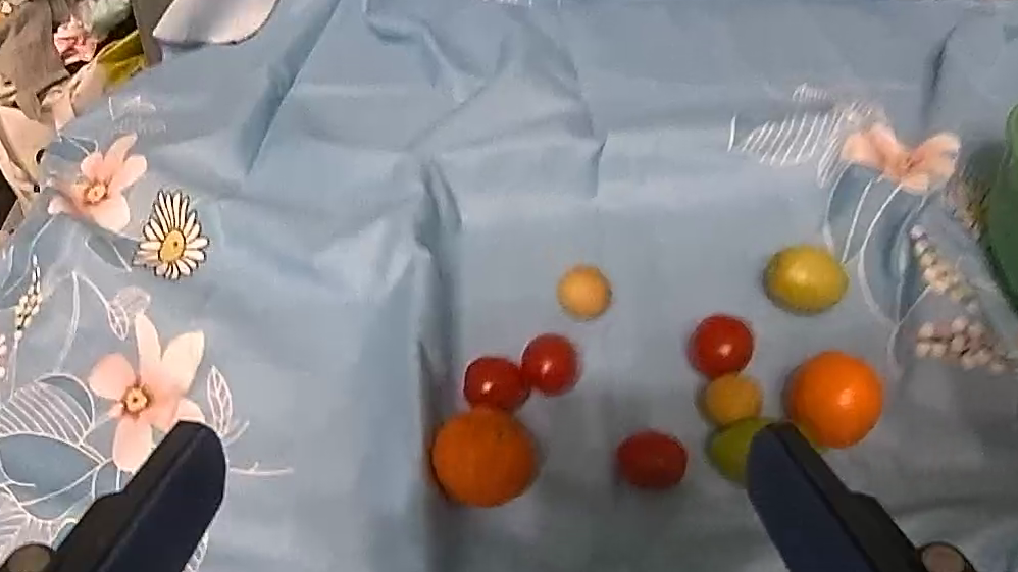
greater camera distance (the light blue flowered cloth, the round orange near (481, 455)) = the light blue flowered cloth
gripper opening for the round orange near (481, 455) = 4.1 cm
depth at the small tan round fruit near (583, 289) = 30.8 cm
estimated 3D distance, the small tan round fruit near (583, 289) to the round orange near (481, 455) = 10.8 cm
